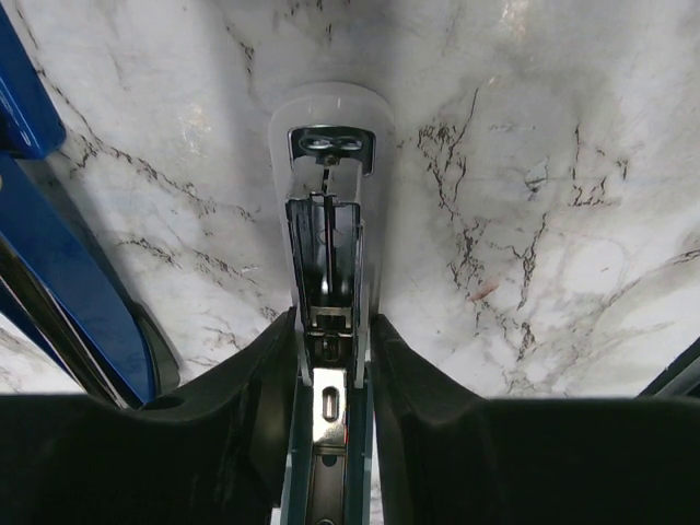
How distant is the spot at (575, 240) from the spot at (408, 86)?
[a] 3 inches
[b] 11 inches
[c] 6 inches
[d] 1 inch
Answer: a
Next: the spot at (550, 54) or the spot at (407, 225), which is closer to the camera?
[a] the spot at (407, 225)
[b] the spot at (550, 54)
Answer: b
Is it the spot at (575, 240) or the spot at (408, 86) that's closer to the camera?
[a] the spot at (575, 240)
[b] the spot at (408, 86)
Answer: b
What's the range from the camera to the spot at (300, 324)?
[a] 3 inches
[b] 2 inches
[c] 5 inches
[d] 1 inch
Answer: c
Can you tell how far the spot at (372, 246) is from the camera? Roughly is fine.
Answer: 5 inches
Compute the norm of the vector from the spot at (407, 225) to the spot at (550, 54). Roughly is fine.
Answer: 2 inches
